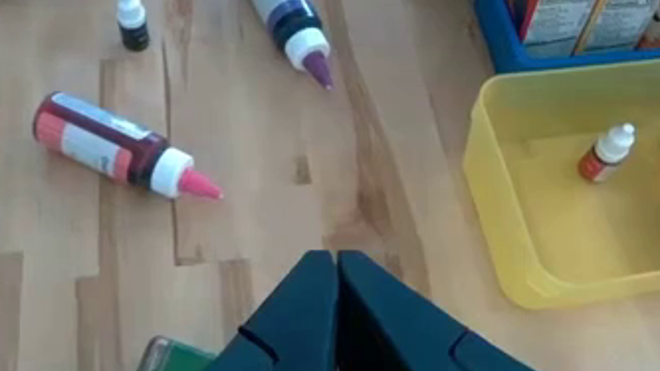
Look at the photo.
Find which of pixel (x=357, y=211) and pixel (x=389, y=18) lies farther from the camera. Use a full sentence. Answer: Looking at pixel (x=357, y=211) and pixel (x=389, y=18), the one further back is pixel (x=389, y=18).
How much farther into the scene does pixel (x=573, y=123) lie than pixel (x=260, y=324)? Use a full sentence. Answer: With pixel (x=260, y=324) set to zero depth, pixel (x=573, y=123) sits at 34.9 centimetres.
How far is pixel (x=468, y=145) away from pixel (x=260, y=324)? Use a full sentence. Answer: The 3D distance between pixel (x=468, y=145) and pixel (x=260, y=324) comes to 33.1 centimetres.
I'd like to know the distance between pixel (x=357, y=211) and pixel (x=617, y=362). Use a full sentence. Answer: Taking depth into account, pixel (x=357, y=211) and pixel (x=617, y=362) are 16.7 centimetres apart.
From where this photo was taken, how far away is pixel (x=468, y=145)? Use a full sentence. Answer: The depth at pixel (x=468, y=145) is 39.2 centimetres.
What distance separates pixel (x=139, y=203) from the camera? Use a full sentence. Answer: From the viewpoint of this photo, pixel (x=139, y=203) is 38.3 centimetres away.
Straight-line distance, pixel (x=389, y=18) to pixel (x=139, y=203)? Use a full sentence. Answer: The estimated distance from pixel (x=139, y=203) to pixel (x=389, y=18) is 22.0 centimetres.
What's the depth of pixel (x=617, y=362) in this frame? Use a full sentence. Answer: Seen from the camera, pixel (x=617, y=362) lies at a depth of 37.0 centimetres.
